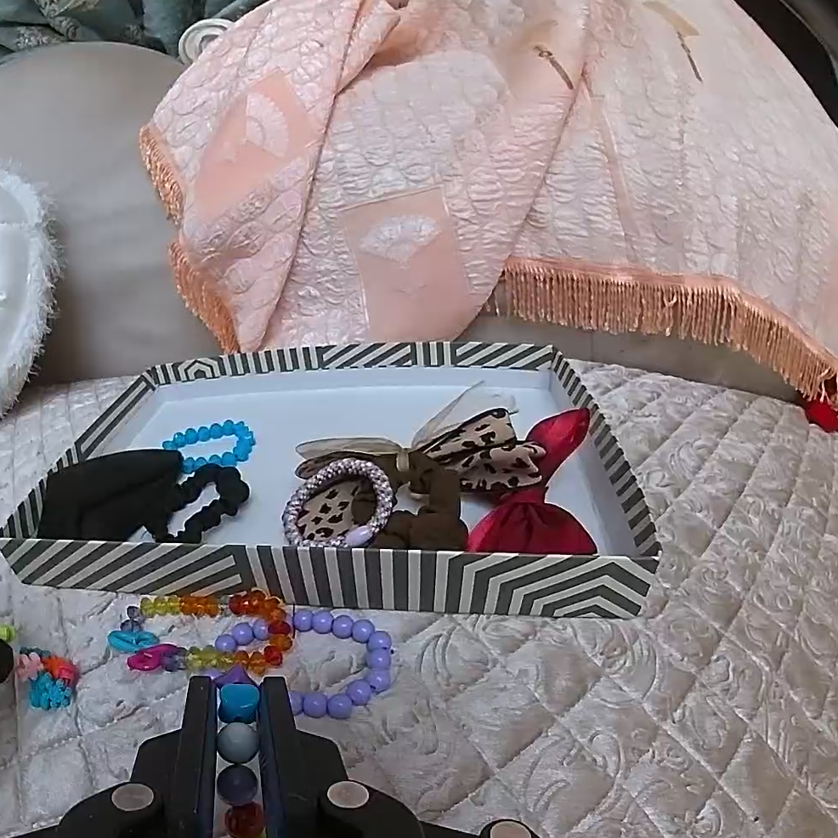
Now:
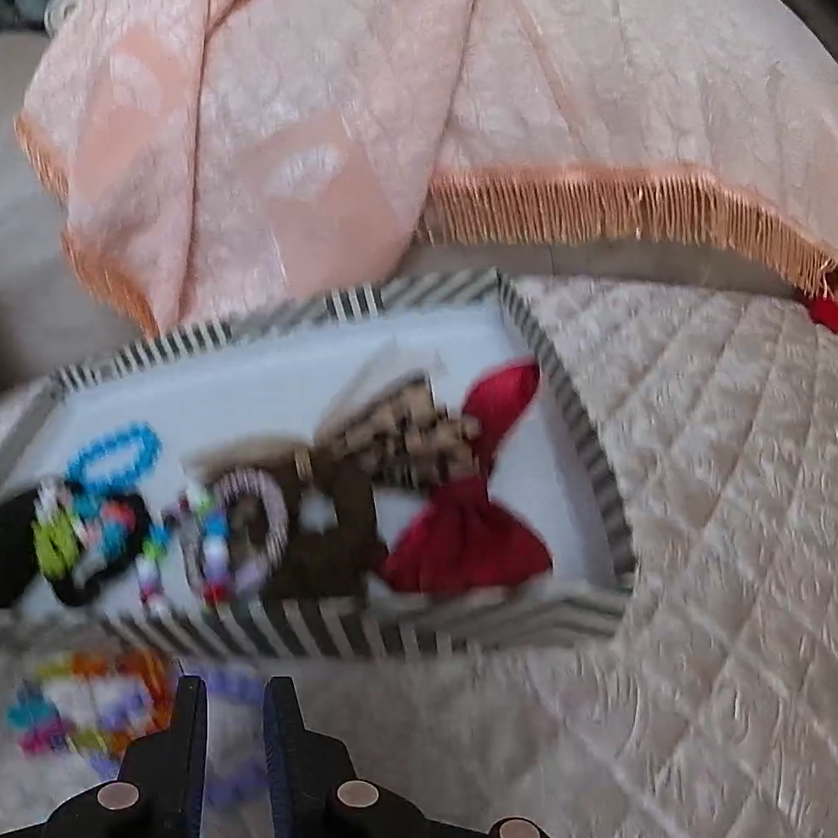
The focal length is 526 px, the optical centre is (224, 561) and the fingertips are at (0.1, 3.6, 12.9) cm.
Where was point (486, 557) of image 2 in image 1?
[546, 539]
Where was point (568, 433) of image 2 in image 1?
[604, 470]
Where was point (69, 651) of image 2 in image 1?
[175, 592]
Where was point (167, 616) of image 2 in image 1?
[279, 558]
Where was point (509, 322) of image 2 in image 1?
[558, 387]
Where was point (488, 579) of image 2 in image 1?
[550, 553]
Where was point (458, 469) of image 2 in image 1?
[526, 478]
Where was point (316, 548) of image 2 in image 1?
[412, 521]
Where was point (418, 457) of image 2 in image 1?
[499, 462]
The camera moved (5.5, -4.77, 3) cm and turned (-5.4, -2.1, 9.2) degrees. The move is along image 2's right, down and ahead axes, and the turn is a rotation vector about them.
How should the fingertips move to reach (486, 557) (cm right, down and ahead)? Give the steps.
Same point in image 1: (546, 539)
Lens distortion: too large to triangulate
Estimated depth ≈ 15.3 cm
Right of the camera ≈ 8.4 cm
Down from the camera ≈ -0.1 cm
From the fingertips = (right, down, depth) − fingertips = (8.4, -0.1, 15.3) − (0.1, 3.6, 12.9) = (8.3, -3.7, 2.4) cm
Is that point where the fingertips would close? no
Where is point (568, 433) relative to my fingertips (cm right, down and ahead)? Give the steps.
Same point in image 1: (604, 470)
Lens distortion: too large to triangulate
Estimated depth ≈ 17.6 cm
Right of the camera ≈ 14.0 cm
Down from the camera ≈ -5.2 cm
From the fingertips = (right, down, depth) − fingertips = (14.0, -5.2, 17.6) − (0.1, 3.6, 12.9) = (13.9, -8.8, 4.7) cm
Is that point where the fingertips would close? no
